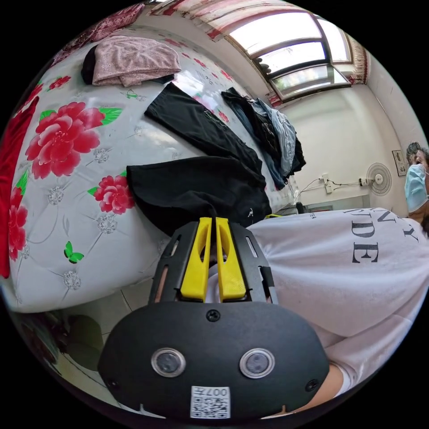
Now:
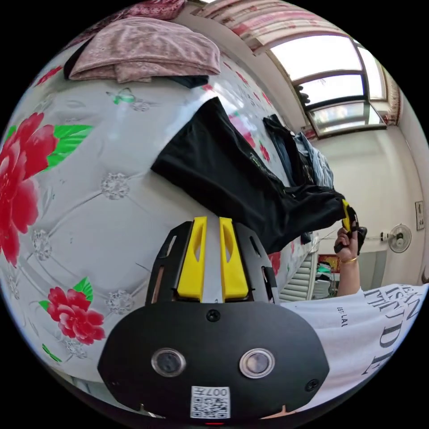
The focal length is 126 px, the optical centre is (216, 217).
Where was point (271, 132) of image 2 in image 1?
[229, 101]
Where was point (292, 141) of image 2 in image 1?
[248, 106]
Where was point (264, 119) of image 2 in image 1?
[222, 93]
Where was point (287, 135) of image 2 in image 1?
[243, 101]
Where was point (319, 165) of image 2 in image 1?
[279, 121]
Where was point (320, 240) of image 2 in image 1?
[301, 193]
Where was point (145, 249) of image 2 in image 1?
[159, 157]
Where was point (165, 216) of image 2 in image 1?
[166, 145]
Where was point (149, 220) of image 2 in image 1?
[159, 146]
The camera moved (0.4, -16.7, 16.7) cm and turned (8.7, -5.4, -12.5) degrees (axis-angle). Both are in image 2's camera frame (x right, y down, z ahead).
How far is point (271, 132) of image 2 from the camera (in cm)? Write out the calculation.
Match in image 1: (229, 101)
Lens distortion: too large to triangulate
Depth ≈ 56.0 cm
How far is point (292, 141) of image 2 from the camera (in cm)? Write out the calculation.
Match in image 1: (248, 106)
Lens distortion: too large to triangulate
Depth ≈ 59.4 cm
